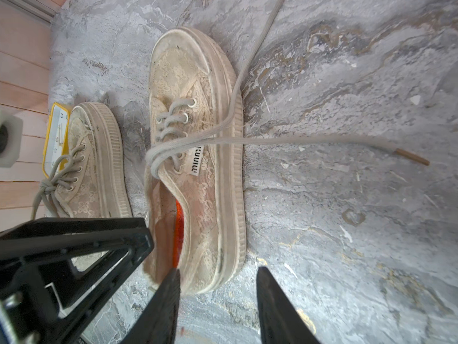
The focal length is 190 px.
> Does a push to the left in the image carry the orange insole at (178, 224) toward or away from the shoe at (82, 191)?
toward
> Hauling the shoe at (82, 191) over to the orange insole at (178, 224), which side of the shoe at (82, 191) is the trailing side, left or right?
left
